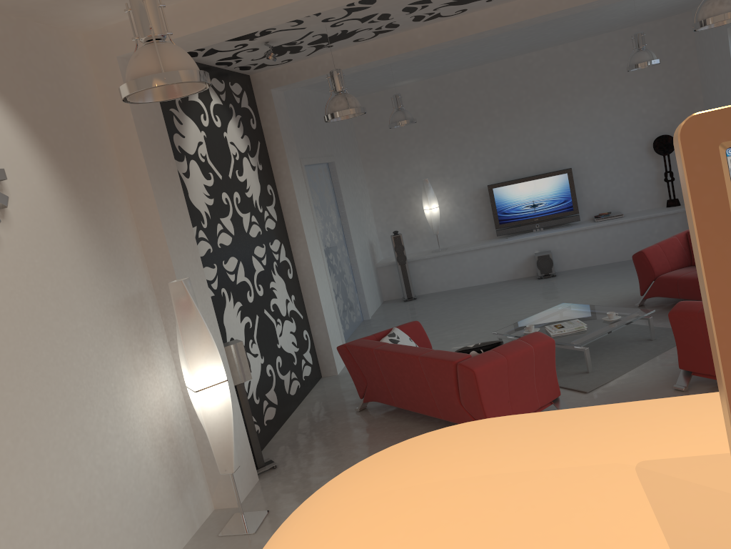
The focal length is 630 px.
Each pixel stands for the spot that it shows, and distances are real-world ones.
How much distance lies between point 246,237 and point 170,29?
237 cm

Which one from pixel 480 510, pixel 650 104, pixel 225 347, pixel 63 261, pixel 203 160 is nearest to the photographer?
pixel 480 510

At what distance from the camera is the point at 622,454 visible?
877mm

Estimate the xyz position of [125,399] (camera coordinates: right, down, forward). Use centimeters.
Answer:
(-152, 79, 402)

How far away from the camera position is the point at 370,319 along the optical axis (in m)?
9.84

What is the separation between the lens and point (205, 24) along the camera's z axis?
4033 mm

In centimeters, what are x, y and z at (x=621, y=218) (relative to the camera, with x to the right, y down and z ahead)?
(403, -88, 996)

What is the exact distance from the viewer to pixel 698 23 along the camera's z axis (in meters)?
4.75

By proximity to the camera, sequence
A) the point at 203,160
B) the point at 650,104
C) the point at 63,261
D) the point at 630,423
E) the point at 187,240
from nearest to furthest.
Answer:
the point at 630,423 → the point at 63,261 → the point at 187,240 → the point at 203,160 → the point at 650,104

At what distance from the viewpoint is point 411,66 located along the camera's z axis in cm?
889

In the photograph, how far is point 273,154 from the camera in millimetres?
7028

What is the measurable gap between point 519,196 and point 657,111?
2464 mm

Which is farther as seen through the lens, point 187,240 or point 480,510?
point 187,240

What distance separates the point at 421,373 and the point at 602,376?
1.78 m

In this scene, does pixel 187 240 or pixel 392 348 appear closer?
pixel 187 240

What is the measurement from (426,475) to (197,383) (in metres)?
3.43

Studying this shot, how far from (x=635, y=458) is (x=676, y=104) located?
10.5 metres

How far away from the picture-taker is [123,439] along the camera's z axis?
393 cm

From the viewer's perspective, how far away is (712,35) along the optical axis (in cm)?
885

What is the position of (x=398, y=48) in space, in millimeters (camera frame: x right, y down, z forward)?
(341, -2312, 6499)

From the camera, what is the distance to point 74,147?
3964 millimetres

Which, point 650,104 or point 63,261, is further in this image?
point 650,104

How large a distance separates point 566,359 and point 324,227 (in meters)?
3.91
